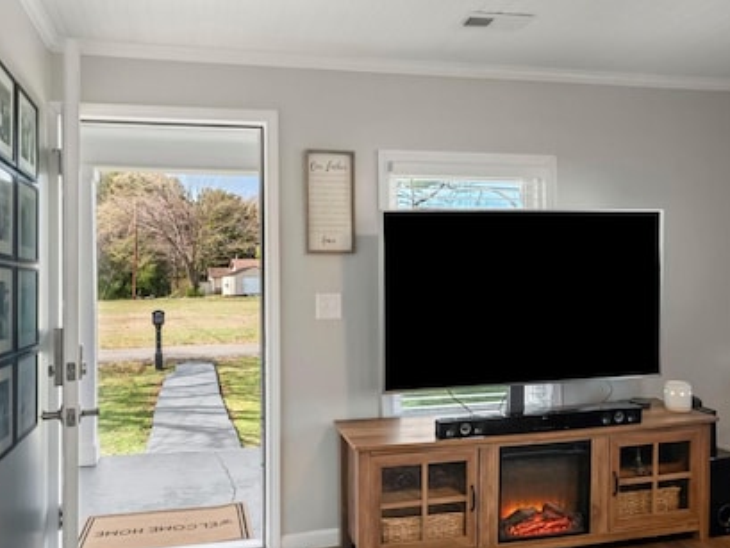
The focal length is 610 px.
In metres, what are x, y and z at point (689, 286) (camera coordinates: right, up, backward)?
(1.92, -0.08, -3.74)

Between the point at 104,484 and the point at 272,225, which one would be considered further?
the point at 104,484

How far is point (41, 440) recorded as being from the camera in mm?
2584

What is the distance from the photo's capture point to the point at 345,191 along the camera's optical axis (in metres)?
3.16

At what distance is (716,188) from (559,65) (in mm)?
1269

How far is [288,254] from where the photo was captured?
10.1ft

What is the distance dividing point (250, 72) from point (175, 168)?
150 centimetres

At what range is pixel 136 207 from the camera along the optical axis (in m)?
4.68

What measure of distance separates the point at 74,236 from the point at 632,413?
105 inches

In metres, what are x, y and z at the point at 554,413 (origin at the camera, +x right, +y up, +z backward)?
(0.92, -0.68, -3.00)

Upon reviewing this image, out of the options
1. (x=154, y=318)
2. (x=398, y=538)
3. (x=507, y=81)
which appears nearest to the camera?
(x=398, y=538)

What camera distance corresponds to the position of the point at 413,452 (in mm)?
2757

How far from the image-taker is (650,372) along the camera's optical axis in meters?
3.29

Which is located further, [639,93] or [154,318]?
[154,318]

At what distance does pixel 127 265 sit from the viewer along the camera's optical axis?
15.3ft

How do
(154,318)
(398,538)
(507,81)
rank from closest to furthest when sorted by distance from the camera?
(398,538) < (507,81) < (154,318)

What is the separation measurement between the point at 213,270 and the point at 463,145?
2479 millimetres

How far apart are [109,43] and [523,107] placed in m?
2.20

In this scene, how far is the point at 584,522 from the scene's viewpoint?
10.00ft

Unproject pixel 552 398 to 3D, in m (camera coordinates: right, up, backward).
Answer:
(1.06, -0.71, -3.50)

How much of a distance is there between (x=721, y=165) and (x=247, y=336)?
3.60 m

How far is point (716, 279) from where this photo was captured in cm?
379

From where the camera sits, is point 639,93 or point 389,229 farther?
point 639,93
